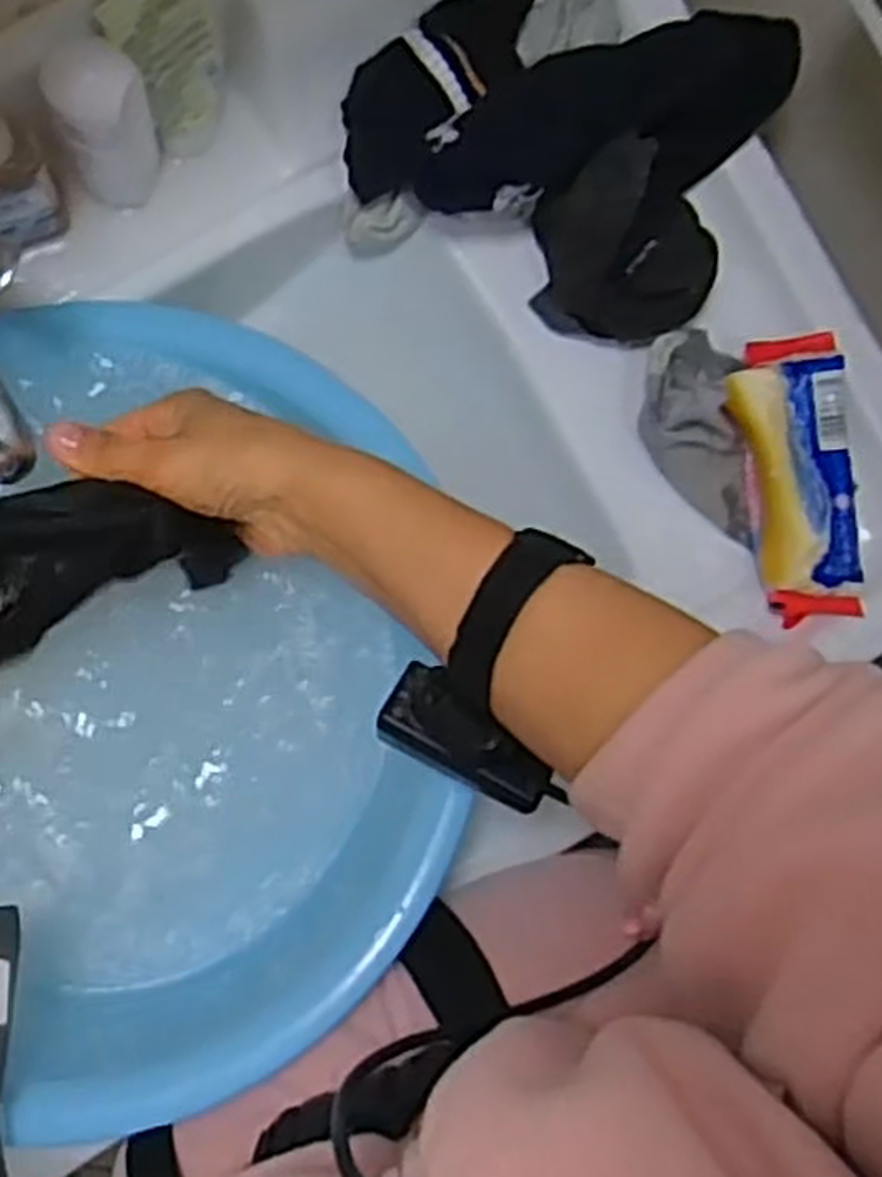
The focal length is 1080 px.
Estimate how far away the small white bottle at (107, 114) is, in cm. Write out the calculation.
Edge pixels: (75, 40), (136, 207)
True span ≈ 8.1 cm
Apparent span = √((136 − 75)² + (207 − 40)²) = 178 px
Depth = focal length × true span / apparent span = 1080 × 8.1 / 178 = 49.1 cm
